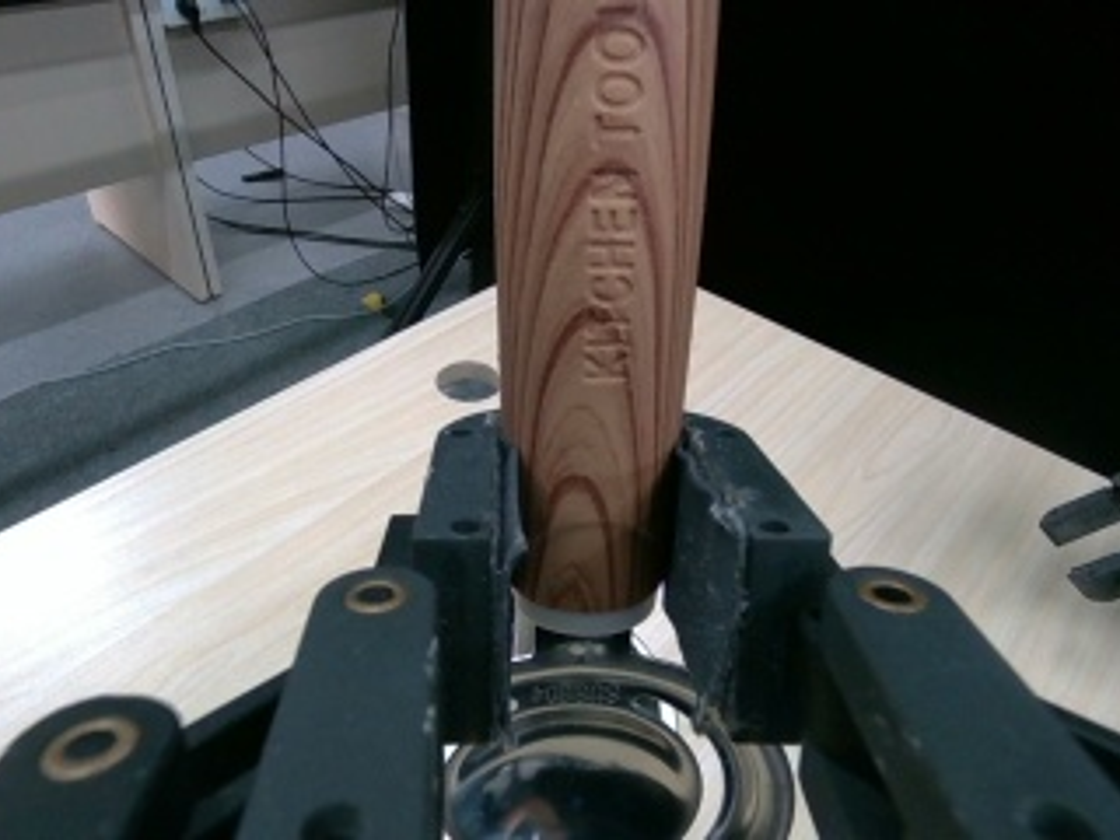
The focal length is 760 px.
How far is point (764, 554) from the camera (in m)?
0.076
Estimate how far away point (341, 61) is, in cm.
165.9
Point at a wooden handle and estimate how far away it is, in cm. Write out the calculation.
Position in the image: (607, 299)
Edges: (498, 308), (691, 308)
Size in the image = 691 − 498 = 193 px
True size ≈ 2.3 cm
Distance from the camera = focal length × true size / size in the image = 760 × 2.3 / 193 = 9.1 cm
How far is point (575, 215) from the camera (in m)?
0.085
